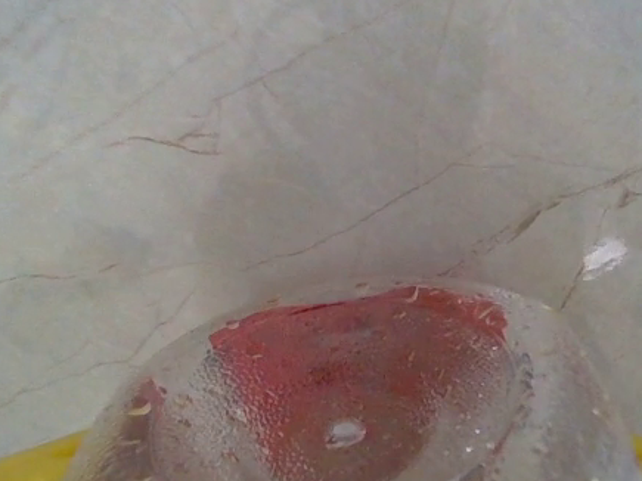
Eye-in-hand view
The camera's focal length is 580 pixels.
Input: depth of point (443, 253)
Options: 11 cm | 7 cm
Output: 11 cm
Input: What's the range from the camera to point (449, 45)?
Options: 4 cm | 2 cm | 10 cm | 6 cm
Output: 10 cm
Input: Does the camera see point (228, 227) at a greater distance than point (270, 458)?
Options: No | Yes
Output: Yes
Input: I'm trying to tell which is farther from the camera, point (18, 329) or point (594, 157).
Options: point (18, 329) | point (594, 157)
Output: point (18, 329)
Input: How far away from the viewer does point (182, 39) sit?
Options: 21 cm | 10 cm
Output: 10 cm
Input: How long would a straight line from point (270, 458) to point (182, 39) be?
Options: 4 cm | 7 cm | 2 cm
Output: 7 cm
